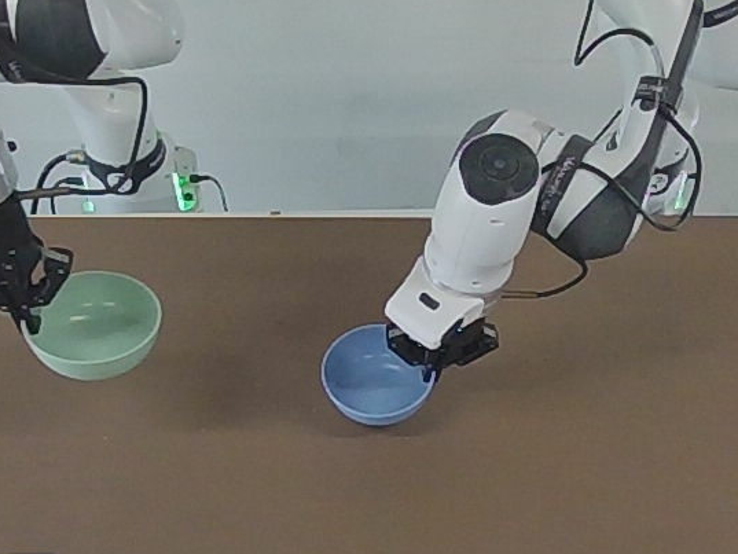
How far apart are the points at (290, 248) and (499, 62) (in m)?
0.82
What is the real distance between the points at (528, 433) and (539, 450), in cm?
2.6
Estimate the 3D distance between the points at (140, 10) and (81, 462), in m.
0.58
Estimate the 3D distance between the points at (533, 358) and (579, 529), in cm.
24.6
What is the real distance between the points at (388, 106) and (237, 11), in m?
0.38
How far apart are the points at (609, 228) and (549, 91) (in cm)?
117.5
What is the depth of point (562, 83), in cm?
181.2
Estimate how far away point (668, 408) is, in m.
1.06
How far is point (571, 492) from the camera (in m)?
0.99
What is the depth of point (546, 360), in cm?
110.1
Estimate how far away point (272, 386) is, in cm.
107.2
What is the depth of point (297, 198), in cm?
204.1
